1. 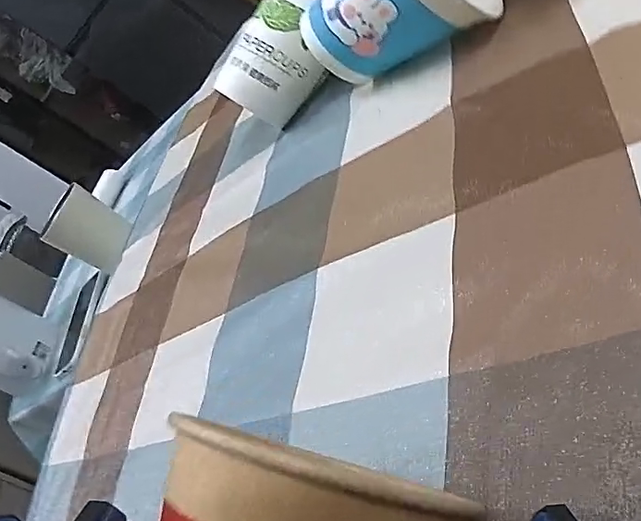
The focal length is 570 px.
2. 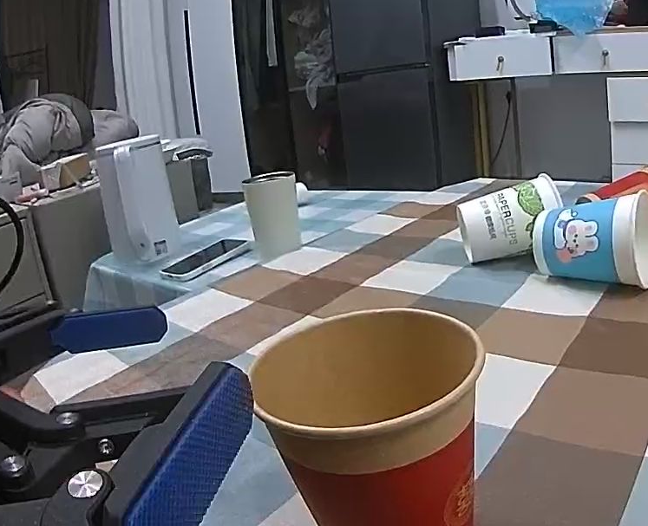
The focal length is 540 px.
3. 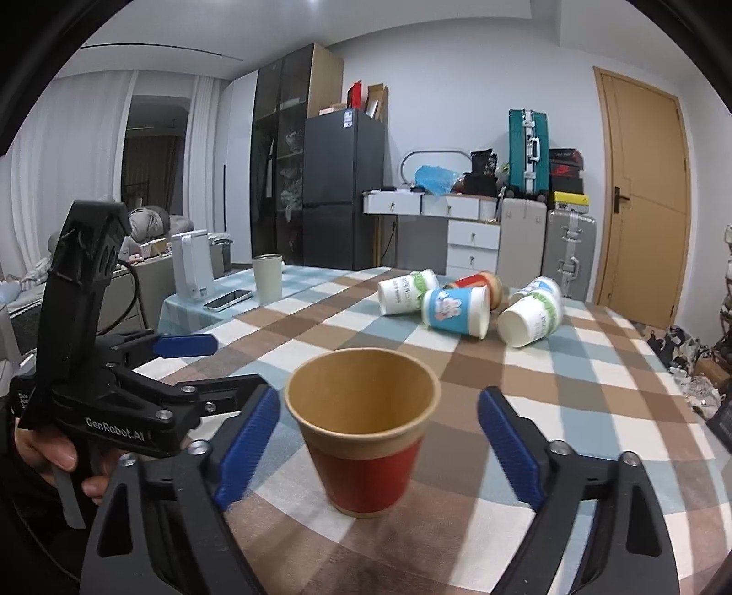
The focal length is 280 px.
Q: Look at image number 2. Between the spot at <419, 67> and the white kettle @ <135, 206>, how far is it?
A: About 152.3 cm
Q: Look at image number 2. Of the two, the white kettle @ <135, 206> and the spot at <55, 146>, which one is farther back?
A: The spot at <55, 146>
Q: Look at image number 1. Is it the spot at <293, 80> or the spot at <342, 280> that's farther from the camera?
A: The spot at <293, 80>
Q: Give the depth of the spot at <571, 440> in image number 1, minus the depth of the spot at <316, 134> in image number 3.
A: -181.4 cm
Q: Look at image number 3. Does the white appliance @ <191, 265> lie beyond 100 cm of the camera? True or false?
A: False
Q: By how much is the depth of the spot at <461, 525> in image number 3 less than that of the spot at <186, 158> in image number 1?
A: 36.8 cm
